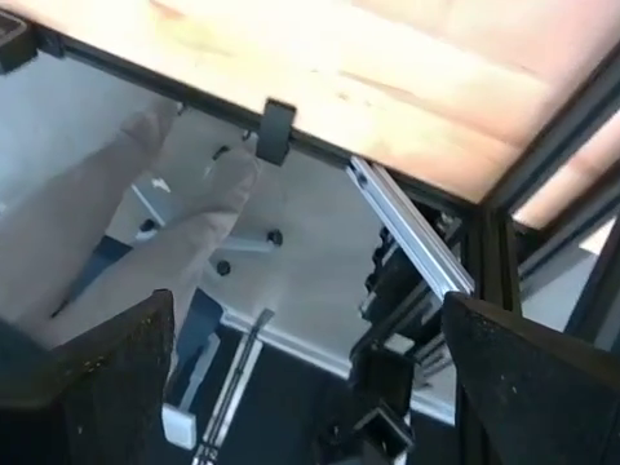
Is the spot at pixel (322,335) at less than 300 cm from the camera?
Yes
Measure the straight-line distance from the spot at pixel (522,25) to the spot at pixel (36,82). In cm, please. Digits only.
166.5
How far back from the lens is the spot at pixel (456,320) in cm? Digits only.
10.3
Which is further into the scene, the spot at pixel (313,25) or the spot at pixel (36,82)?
spot at pixel (36,82)
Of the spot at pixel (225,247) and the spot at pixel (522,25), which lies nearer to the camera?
spot at pixel (522,25)
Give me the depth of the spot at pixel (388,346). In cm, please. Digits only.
49.2
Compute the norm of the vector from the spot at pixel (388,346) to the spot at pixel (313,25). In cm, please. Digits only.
35.4
